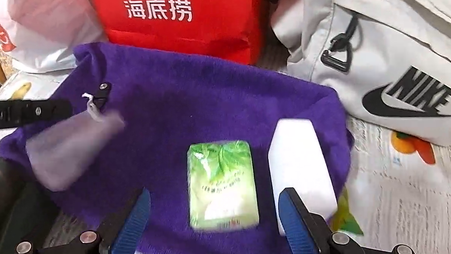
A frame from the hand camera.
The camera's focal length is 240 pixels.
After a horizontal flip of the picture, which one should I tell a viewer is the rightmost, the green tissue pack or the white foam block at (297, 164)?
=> The green tissue pack
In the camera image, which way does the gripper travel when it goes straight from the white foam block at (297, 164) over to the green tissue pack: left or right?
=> Left
